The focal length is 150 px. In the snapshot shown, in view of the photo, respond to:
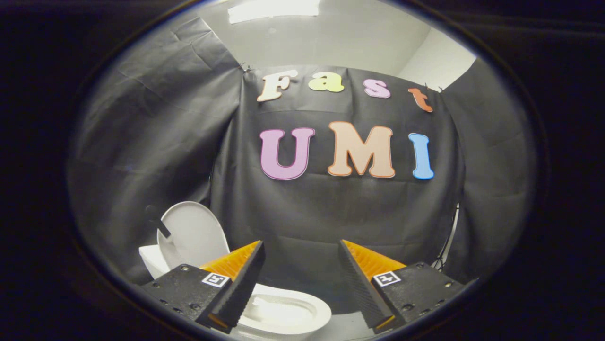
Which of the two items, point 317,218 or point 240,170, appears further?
point 240,170

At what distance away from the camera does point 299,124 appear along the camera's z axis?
2.609 feet

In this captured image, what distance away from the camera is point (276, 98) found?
89.2 cm

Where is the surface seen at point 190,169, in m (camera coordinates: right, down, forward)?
(-0.558, -0.023, 0.570)

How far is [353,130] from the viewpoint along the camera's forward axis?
75.3cm

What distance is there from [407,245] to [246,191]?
34.58 inches

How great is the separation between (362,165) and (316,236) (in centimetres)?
43.0

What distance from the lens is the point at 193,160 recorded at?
58.3 centimetres

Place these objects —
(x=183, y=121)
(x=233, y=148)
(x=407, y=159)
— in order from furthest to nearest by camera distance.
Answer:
(x=233, y=148) → (x=407, y=159) → (x=183, y=121)

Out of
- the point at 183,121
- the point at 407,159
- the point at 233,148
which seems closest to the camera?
the point at 183,121

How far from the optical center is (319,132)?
76.7 centimetres

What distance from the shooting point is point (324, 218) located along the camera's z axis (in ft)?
2.098

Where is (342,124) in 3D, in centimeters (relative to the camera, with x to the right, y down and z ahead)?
(19.2, -30.3, 76.8)

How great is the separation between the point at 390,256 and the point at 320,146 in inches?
28.66

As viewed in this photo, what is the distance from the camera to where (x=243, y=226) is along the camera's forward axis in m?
0.659

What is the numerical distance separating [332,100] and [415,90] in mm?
795

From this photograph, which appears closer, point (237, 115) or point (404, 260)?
point (404, 260)

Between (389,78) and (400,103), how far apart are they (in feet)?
1.252

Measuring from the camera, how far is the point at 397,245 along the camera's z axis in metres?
0.560

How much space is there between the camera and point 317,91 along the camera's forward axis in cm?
87.2

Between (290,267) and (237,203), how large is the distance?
0.440 m

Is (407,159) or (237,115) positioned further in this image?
(237,115)

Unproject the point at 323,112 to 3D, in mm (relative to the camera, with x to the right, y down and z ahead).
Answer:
(93, -407, 807)
